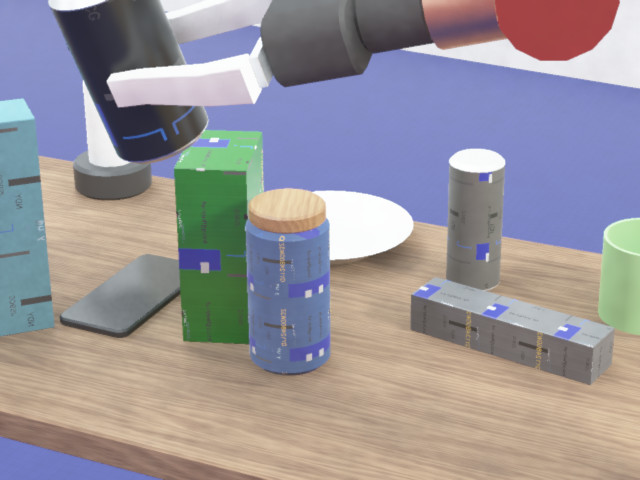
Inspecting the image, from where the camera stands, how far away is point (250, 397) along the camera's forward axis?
4.240 ft

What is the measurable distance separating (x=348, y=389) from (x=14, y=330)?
32.7 centimetres

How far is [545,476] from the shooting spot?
46.38 inches

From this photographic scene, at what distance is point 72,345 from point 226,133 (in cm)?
24.1

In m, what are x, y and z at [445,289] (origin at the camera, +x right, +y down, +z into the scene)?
(0.116, 0.046, 1.392)

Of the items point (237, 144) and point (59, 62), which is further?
point (59, 62)

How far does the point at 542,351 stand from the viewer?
4.336 ft

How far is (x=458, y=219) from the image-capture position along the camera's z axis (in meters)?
1.439

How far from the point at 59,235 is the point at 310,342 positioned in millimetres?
409

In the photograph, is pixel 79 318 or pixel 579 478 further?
pixel 79 318

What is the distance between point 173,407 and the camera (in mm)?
1278

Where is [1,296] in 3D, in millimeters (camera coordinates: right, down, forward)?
(-293, 52, 1381)

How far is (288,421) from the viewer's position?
1256 millimetres

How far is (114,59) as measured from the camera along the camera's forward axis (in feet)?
3.084

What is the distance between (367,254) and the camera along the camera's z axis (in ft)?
4.920

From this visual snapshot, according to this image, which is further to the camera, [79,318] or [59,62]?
[59,62]

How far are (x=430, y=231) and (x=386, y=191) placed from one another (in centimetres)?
248.5

